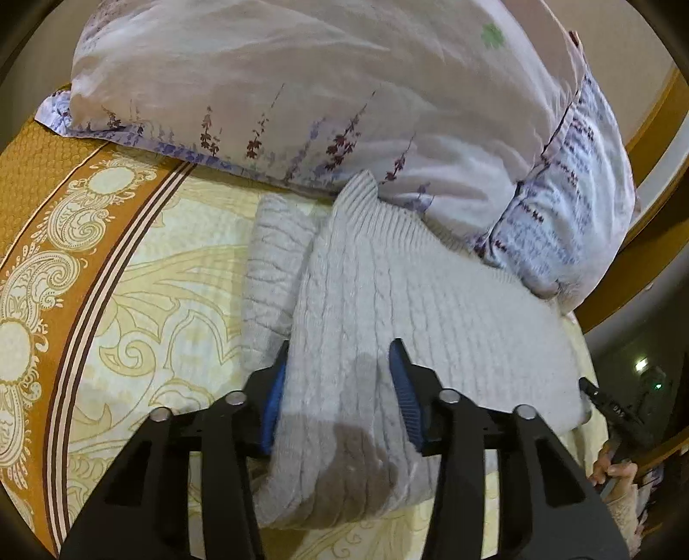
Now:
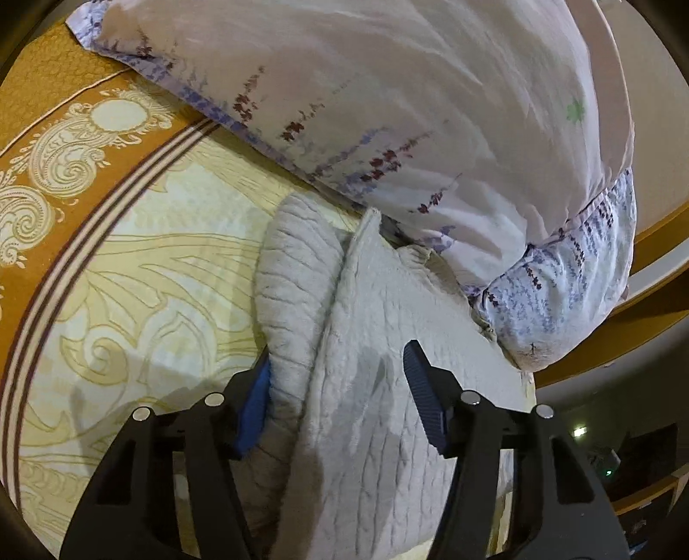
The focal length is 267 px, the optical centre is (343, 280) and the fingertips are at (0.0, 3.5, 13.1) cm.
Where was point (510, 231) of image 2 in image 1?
[484, 171]
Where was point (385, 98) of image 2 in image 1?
[312, 94]
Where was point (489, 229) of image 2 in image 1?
[463, 176]
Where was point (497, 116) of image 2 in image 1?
[414, 69]
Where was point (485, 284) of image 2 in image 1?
[485, 231]
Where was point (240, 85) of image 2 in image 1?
[199, 127]
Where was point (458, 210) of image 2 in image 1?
[425, 168]
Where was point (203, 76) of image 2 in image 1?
[169, 130]
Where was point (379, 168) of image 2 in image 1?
[336, 154]
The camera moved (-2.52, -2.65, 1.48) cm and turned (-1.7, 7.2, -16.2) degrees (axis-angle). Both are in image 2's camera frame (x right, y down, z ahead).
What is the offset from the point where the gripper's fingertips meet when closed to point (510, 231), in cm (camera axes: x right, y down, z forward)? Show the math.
Match in image 1: (484, 171)
Lens distortion: noticeable, but triangulation still works here
Corrected for the turn = (484, 171) rotated by (1.7, -7.2, 16.2) degrees = (469, 206)
Disparity in x = 469 - 510 = -41 px
Pixels from centre = 469 - 343 = 126 px
Depth = (focal length * move right - pixels from centre * move ahead) / disparity = (267 * (-2.52) - 126 * 1.48) / (-41) = (-672.84 - 186.48) / (-41) = -859.32 / (-41) = 21.0 cm
Right of the camera ~ 15.5 cm
Down from the camera ~ -4.5 cm
Offset = (right, down, depth) - fingertips = (15.5, -4.5, 21.0) - (0.0, 3.5, 13.1) = (15.5, -8.0, 7.9) cm
Is that point where the fingertips would close? no
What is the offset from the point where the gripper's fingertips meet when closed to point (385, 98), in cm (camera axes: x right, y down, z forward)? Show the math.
Match in image 1: (312, 94)
Lens distortion: noticeable, but triangulation still works here
Corrected for the turn = (312, 94) rotated by (1.7, -7.2, 16.2) degrees = (333, 74)
Disparity in x = 333 - 385 = -52 px
Pixels from centre = 333 - 343 = -10 px
Depth = (focal length * move right - pixels from centre * move ahead) / disparity = (267 * (-2.52) - (-10) * 1.48) / (-52) = (-672.84 - (-14.8)) / (-52) = -658.04 / (-52) = 12.7 cm
Right of the camera ~ 2.4 cm
Down from the camera ~ -10.5 cm
Offset = (right, down, depth) - fingertips = (2.4, -10.5, 12.7) - (0.0, 3.5, 13.1) = (2.4, -14.0, -0.4) cm
Is that point where the fingertips would close? no
